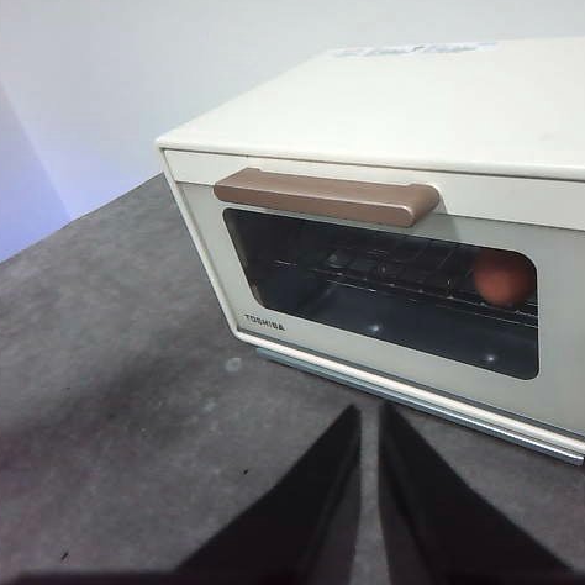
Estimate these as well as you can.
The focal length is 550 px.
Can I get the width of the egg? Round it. That'd be about 3 cm.
